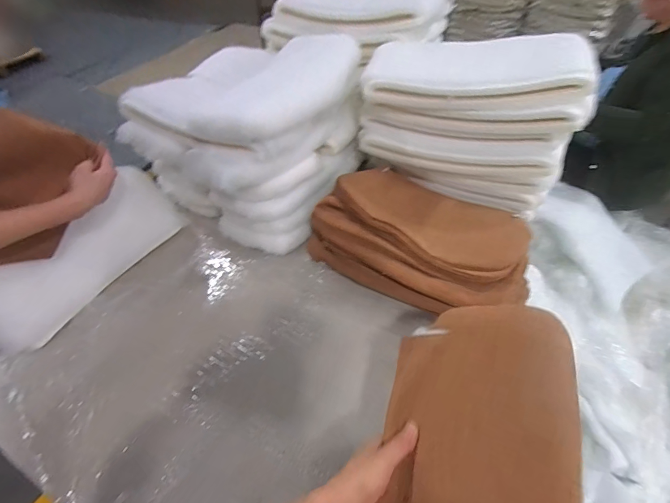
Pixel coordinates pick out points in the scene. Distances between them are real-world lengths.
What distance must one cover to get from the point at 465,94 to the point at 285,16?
0.643 meters

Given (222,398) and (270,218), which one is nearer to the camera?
(222,398)

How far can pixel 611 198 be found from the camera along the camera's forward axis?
4.451 feet

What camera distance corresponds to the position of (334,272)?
89.6cm

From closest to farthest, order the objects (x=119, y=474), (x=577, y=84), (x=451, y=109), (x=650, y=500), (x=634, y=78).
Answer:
(x=119, y=474), (x=577, y=84), (x=451, y=109), (x=650, y=500), (x=634, y=78)

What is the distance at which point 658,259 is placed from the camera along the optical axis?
4.438 feet

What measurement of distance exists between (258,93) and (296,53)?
0.234 metres

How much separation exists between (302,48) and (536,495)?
1012mm

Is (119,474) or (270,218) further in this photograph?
(270,218)

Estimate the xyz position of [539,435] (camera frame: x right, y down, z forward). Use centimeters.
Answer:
(19.5, 17.5, 34.0)

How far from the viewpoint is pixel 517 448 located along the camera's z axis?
348 mm

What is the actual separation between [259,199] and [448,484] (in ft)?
2.090

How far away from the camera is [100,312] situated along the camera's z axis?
33.41 inches

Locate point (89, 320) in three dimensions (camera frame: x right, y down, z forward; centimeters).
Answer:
(-57.6, 16.1, 83.9)

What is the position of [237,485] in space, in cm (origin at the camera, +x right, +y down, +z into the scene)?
(-16.5, 39.4, 60.3)

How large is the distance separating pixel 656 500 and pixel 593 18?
88.81 inches

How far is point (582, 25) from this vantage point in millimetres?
1986

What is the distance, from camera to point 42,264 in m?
0.773

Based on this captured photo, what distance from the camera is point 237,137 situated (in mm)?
672

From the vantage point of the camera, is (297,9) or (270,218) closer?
(270,218)

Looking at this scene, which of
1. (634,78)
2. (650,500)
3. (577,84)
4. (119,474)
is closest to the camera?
(119,474)

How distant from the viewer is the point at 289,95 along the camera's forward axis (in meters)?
0.796

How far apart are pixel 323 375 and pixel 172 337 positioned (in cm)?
35.4
